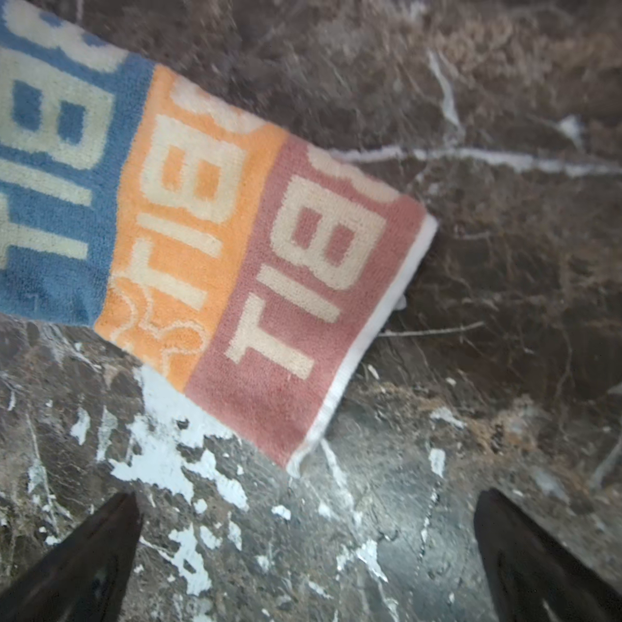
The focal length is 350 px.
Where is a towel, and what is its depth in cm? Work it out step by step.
Position in the image: (91, 197)
Edges: (39, 319), (145, 58)
Size in pixels = √((145 - 39)² + (319 - 58)²) = 282 px
Real size ≈ 12.5 cm
Depth = focal length × real size / size in pixels = 350 × 12.5 / 282 = 15.5 cm
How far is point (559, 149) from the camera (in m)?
0.136
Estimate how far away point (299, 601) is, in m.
0.182
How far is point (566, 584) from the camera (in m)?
0.062
